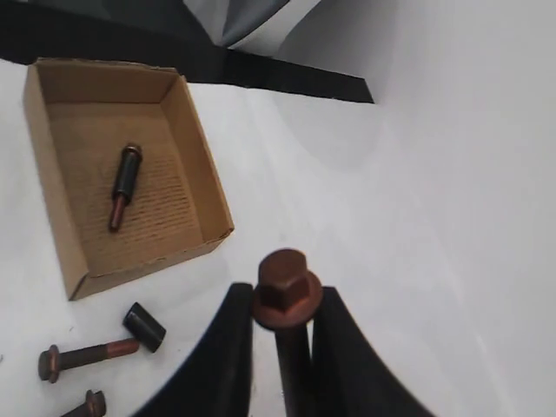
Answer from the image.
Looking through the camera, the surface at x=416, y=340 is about 49.4cm away.
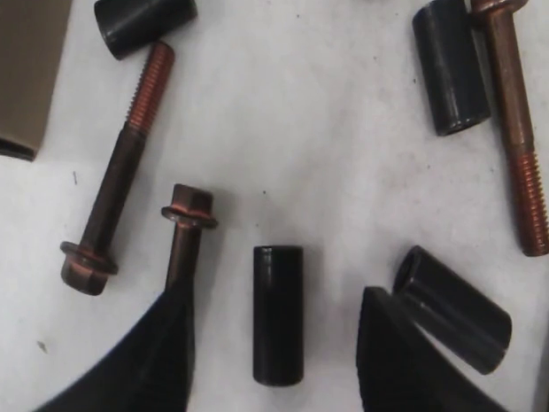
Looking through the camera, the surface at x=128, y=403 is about 7.3cm away.
